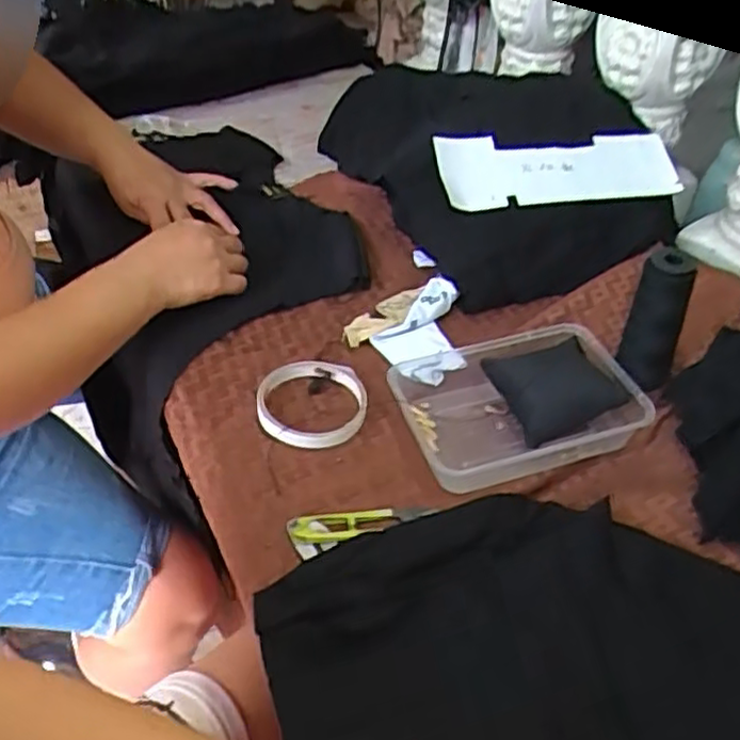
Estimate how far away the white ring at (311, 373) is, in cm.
57.9
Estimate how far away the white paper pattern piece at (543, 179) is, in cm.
72.1
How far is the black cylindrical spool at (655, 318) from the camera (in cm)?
56.7
